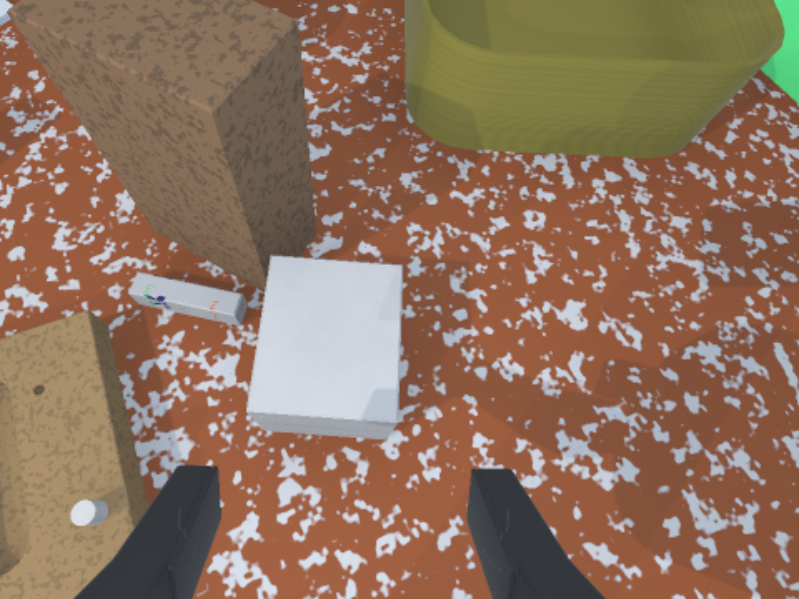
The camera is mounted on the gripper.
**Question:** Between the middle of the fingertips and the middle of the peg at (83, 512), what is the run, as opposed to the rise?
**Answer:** 92 mm

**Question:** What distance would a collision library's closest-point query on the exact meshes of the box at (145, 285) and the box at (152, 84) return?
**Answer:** 10 mm

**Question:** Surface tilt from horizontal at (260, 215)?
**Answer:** 90°

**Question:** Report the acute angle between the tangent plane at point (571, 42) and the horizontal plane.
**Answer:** 0°

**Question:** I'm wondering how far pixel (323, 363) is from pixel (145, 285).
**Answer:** 102 mm

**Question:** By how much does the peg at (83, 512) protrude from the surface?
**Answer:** 10 mm

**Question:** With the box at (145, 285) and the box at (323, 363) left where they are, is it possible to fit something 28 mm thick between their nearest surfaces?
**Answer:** nope

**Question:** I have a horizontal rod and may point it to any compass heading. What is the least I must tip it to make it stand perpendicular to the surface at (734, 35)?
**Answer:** 0°

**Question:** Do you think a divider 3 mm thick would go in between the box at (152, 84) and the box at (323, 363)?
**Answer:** yep

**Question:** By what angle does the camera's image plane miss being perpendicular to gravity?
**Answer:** 24°

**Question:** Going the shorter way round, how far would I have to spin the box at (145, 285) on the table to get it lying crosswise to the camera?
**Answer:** 10°

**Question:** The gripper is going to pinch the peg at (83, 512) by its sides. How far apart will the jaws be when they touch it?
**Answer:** 8 mm

